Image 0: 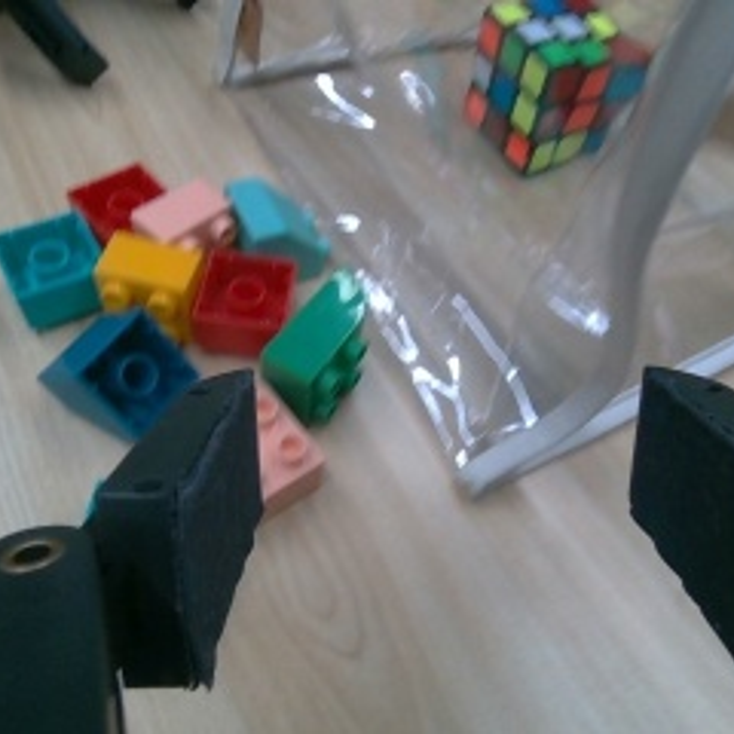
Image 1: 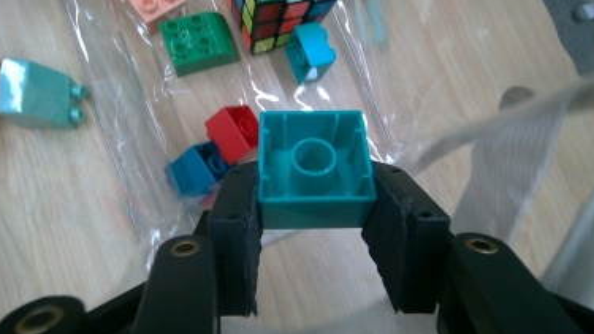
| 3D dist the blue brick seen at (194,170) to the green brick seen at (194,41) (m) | 0.09 |
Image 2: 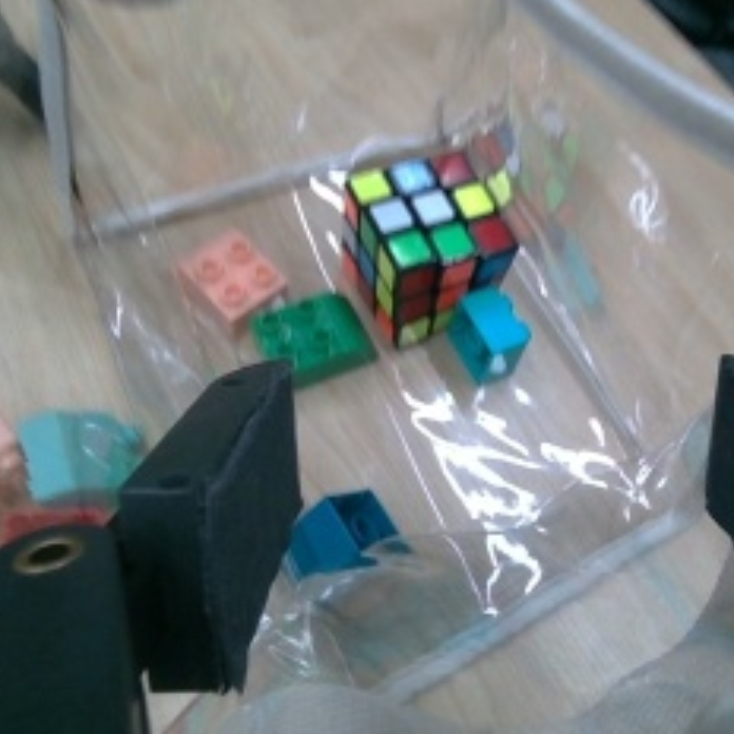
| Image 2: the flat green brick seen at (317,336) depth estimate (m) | 0.29 |
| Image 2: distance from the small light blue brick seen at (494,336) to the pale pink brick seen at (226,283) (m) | 0.12 |
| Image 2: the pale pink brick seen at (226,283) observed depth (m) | 0.30 |
